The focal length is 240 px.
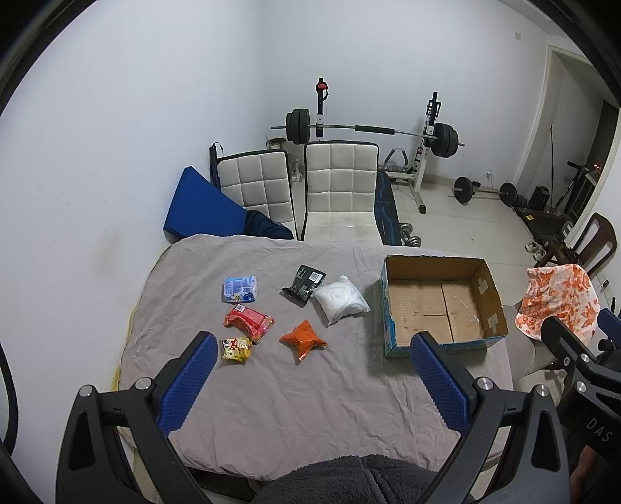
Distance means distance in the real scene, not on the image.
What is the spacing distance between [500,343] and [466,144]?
2386mm

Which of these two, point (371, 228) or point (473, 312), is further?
point (371, 228)

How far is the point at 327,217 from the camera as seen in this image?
137.3 cm

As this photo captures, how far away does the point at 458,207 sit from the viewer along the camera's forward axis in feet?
7.059

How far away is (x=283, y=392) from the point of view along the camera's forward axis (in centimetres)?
50.7

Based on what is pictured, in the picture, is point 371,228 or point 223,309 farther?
point 371,228

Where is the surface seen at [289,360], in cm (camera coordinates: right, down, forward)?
(-5.7, 24.3, 56.0)

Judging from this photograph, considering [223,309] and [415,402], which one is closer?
[415,402]

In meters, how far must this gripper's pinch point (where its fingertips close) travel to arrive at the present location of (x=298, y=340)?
0.474

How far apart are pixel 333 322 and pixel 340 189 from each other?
0.899 meters

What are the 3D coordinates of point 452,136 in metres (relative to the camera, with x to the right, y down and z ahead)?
(1.193, -1.083, 1.562)

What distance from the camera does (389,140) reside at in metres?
2.056

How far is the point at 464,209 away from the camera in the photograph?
84.17 inches

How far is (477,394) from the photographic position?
0.061 metres

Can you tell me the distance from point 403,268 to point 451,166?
2341 millimetres

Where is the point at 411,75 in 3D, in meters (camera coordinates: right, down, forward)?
(0.901, -1.714, 1.513)

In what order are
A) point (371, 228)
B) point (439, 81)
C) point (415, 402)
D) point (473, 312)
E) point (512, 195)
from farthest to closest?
1. point (512, 195)
2. point (439, 81)
3. point (371, 228)
4. point (473, 312)
5. point (415, 402)

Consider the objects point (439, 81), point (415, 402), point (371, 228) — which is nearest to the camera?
point (415, 402)

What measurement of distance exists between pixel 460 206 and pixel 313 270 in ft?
7.323

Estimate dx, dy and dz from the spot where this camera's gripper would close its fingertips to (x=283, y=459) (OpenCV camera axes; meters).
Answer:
(-0.065, 0.407, 0.269)

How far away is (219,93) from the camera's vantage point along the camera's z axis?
0.978m

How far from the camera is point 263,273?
0.736 metres

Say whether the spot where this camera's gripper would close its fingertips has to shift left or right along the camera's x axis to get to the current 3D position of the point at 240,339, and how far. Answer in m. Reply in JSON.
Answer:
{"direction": "left", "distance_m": 0.185}

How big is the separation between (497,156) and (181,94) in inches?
120.85

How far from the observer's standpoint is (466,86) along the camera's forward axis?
57.02 inches

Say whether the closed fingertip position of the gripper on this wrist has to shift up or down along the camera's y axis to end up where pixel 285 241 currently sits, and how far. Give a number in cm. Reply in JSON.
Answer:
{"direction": "up", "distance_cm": 11.0}

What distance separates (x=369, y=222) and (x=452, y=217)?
1.297 m
